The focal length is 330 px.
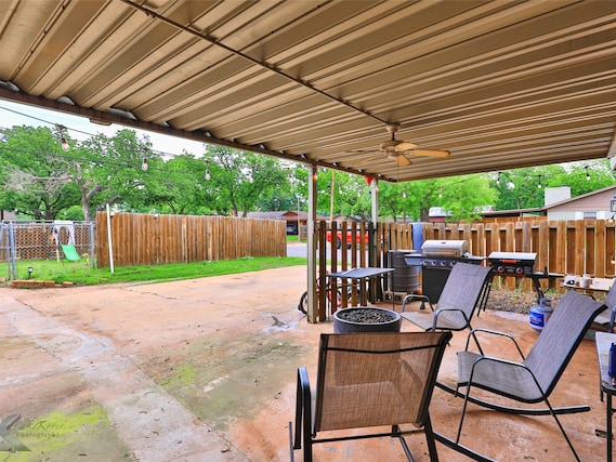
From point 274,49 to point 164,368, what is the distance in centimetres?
289

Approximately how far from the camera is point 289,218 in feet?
136

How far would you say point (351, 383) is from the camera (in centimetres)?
153

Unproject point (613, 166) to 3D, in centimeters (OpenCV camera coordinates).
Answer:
(464, -99, 478)

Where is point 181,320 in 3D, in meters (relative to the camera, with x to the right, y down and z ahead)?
(-1.79, 1.28, 4.77)

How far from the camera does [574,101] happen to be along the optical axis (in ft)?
9.32

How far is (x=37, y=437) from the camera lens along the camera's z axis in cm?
215

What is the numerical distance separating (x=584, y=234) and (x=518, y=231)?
3.35ft

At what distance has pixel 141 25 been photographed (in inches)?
77.5

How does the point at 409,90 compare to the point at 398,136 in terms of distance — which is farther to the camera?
the point at 398,136

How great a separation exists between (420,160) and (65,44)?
4.54m

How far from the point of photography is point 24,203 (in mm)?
16710

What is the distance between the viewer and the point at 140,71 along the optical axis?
2505mm

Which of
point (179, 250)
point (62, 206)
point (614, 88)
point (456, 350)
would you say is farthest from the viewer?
point (62, 206)

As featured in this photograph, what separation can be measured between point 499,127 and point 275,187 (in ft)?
58.3

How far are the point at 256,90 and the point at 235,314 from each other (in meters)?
3.41

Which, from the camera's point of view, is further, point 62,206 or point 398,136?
point 62,206

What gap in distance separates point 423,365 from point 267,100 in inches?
99.4

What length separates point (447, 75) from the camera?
2.46 m

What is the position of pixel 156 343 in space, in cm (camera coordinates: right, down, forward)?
(-172, 128, 384)

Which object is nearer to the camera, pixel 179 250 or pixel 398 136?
pixel 398 136

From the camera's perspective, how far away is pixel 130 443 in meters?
2.06

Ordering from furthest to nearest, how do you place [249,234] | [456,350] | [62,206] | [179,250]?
[62,206] > [249,234] > [179,250] > [456,350]
